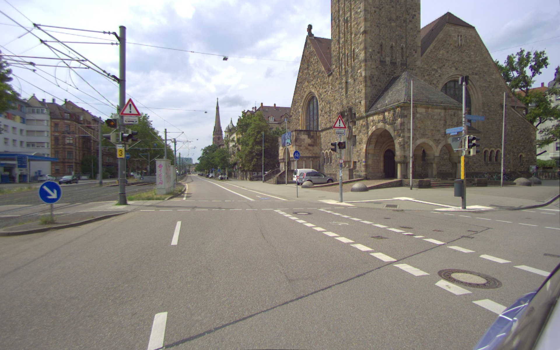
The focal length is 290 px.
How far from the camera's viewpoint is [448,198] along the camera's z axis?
15.9m

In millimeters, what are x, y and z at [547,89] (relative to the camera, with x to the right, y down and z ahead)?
(50682, -14727, 54097)

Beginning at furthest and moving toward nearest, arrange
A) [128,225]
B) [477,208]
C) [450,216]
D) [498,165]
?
[498,165] > [477,208] > [450,216] > [128,225]

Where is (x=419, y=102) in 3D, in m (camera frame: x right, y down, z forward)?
(11.87, -5.51, 23.99)

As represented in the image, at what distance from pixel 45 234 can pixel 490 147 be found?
43570 mm

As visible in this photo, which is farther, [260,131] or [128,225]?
[260,131]

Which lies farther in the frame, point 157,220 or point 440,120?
point 440,120

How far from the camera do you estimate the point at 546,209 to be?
12024 mm

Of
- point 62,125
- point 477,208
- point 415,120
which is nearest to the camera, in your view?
point 477,208

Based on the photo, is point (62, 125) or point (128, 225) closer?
point (128, 225)

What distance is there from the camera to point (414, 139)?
21.0 m

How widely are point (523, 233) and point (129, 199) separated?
50.7 ft

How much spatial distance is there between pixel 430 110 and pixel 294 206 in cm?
1778

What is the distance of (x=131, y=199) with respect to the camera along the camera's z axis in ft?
47.9

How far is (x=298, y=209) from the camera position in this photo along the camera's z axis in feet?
38.7

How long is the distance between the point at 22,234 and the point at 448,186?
2469 centimetres

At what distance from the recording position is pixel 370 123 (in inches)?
1111

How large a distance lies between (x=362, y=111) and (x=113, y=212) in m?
25.5

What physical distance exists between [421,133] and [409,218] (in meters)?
17.2

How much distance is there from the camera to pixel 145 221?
8.45 m

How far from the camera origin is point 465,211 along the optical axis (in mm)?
12094

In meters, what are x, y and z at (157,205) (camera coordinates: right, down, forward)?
(-5.04, 1.39, 12.30)

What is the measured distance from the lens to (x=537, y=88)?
53904mm
